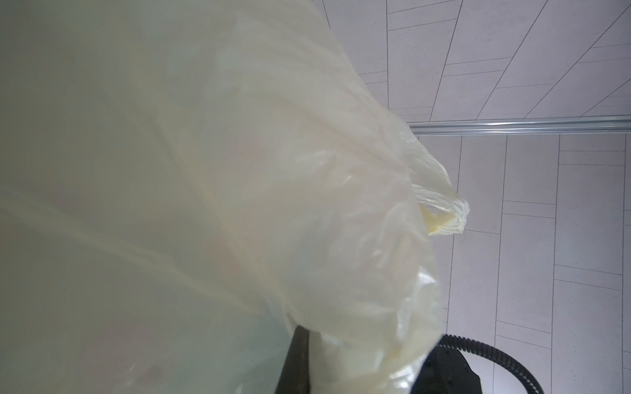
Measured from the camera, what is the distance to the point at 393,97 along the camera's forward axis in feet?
2.25

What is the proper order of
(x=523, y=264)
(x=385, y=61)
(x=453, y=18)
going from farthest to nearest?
1. (x=523, y=264)
2. (x=385, y=61)
3. (x=453, y=18)

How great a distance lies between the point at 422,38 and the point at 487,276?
0.68m

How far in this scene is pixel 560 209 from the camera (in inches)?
26.36

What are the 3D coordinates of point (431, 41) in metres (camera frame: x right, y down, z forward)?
(0.286, -0.358, 0.507)

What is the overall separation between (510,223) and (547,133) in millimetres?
299

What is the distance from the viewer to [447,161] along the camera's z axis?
0.80 meters

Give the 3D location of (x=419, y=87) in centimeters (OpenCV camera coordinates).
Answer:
(32.3, -32.4, 63.6)

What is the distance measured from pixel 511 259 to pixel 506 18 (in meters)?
0.62

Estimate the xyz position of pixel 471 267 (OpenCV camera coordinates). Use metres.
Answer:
(0.540, 0.186, 0.721)

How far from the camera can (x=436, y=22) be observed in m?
0.47

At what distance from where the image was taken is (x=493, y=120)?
2.382 ft

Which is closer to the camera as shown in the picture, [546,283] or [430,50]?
[430,50]

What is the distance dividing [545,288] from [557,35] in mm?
621

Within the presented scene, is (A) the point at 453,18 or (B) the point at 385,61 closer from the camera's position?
(A) the point at 453,18

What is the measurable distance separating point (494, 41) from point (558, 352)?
797 millimetres

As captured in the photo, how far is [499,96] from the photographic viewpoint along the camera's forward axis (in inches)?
24.80

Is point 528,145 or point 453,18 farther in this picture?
point 528,145

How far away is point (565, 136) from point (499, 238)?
36.1 cm

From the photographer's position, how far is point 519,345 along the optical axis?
2.135 ft

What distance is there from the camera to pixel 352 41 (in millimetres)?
529

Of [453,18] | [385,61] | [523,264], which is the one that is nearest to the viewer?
[453,18]

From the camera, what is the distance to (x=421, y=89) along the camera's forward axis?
25.30 inches
